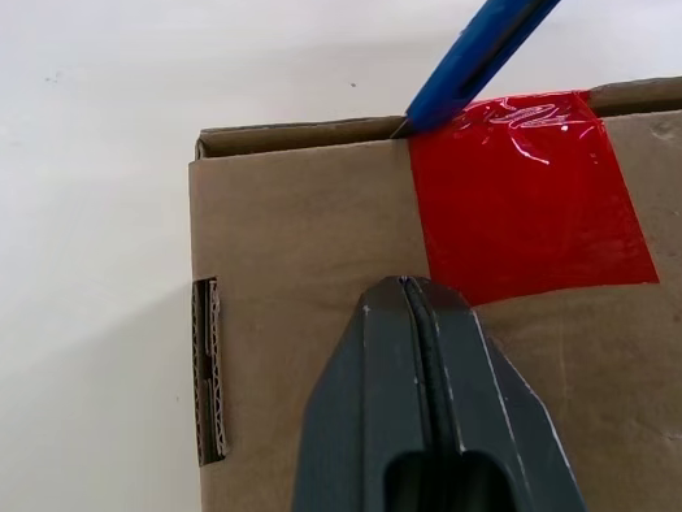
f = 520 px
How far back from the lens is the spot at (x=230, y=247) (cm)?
about 10 cm
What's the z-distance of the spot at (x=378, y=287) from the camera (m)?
about 0.09 m
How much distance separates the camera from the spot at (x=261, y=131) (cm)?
about 12 cm
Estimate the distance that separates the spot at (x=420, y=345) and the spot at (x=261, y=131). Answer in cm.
about 7 cm
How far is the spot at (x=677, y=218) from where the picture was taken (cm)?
about 11 cm
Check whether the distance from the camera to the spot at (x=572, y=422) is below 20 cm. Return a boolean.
true
